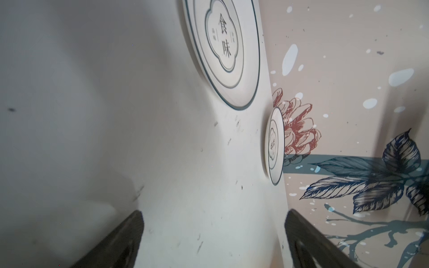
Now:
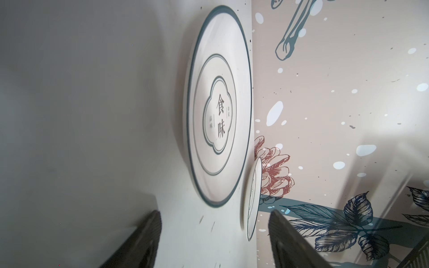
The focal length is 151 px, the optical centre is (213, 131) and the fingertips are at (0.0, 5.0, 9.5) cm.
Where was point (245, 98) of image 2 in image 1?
[251, 35]
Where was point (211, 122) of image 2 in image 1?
[215, 34]
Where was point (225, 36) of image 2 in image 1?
out of view
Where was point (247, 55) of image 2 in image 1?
out of view
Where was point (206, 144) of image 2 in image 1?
[211, 51]
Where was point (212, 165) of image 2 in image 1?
[221, 76]
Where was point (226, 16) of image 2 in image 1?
out of view
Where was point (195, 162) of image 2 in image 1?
[202, 55]
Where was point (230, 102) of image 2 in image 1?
[233, 28]
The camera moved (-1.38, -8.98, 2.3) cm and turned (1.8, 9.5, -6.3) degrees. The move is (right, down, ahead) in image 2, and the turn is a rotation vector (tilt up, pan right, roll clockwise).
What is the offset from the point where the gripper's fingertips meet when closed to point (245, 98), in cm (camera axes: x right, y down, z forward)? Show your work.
In image 1: (251, 35)
Lens distortion: small
With the camera's turn undone = (251, 35) rotated by (-1.8, -9.5, 6.3) degrees = (234, 48)
Disparity in y = 48 − 98 = -50 px
Pixels from centre = 48 − 131 = -83 px
Depth = (focal length × move down − pixels from centre × move ahead) ÷ disparity = (151 × (-8.98) − (-83) × 2.3) ÷ (-50) = (-1355.98 − (-190.9)) ÷ (-50) = -1165.08 ÷ (-50) = 23.3 cm
Right of the camera ≈ 5.0 cm
Down from the camera ≈ -4.7 cm
From the fingertips = (right, down, depth) − fingertips = (5.0, -4.7, 23.3) − (0.0, 5.0, 9.5) = (5.0, -9.7, 13.8) cm
Between the fingers? no
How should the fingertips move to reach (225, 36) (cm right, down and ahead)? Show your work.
In image 1: out of view, so can't triangulate
Estimated depth ≈ 15.3 cm
Right of the camera ≈ 1.2 cm
Down from the camera ≈ -9.0 cm
From the fingertips = (right, down, depth) − fingertips = (1.2, -9.0, 15.3) − (0.0, 5.0, 9.5) = (1.2, -14.0, 5.8) cm
Between the fingers? no
